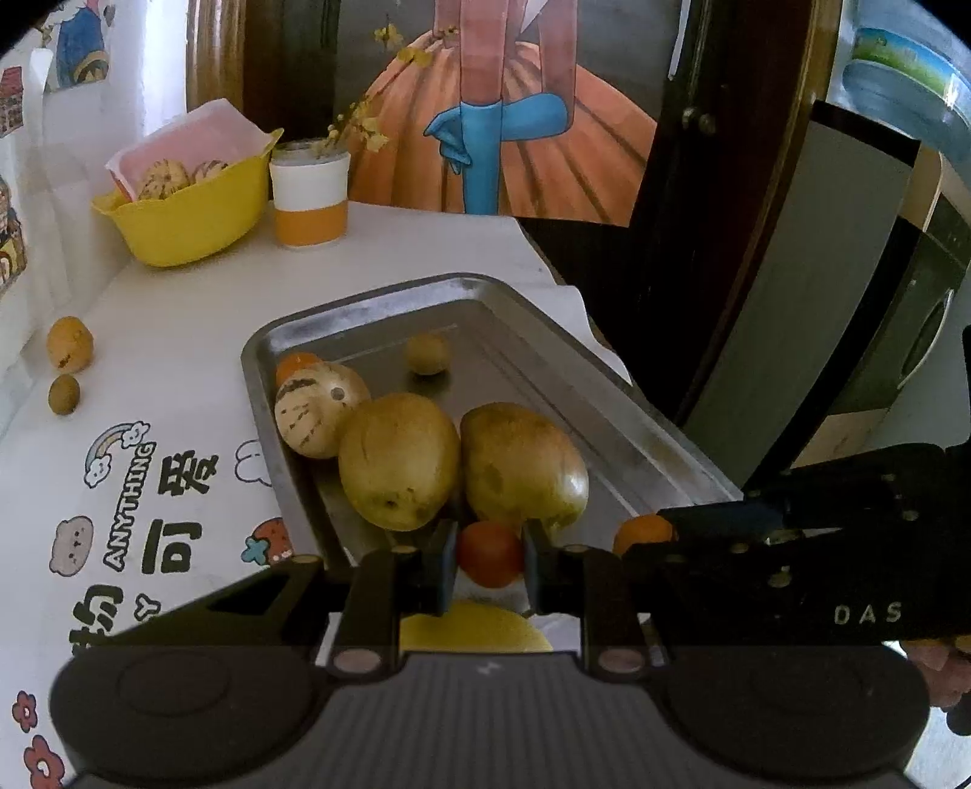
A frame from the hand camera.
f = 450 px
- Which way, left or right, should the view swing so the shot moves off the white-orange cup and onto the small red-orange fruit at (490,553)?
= right
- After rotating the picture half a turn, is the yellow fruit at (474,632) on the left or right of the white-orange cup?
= left
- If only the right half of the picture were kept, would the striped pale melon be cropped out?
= yes
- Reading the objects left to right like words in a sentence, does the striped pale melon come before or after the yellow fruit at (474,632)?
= before
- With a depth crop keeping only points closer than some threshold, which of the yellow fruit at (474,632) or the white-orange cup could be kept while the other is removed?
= the yellow fruit
